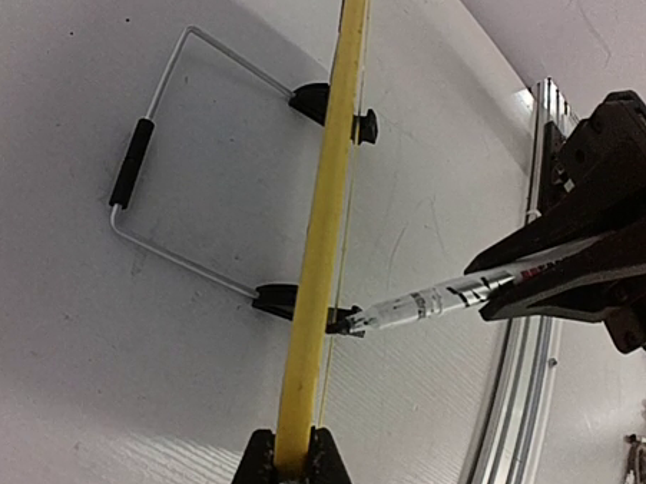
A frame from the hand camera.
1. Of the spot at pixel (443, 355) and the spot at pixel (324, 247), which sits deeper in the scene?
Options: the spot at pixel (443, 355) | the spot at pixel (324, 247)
the spot at pixel (443, 355)
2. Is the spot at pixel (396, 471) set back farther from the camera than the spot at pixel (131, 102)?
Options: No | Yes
Yes
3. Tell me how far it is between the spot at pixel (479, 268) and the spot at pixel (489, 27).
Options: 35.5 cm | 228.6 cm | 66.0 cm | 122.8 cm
66.0 cm
